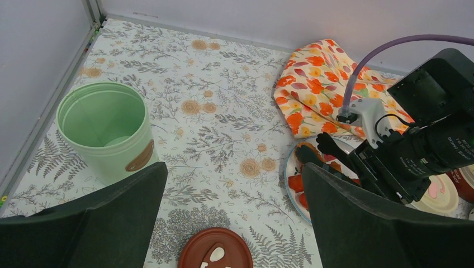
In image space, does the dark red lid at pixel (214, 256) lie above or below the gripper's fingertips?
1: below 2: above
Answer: 1
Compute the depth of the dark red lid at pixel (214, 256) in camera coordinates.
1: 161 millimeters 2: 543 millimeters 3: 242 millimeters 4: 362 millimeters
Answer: 4
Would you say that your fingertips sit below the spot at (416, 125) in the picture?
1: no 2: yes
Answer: 2
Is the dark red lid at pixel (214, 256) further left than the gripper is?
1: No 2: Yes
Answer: 2
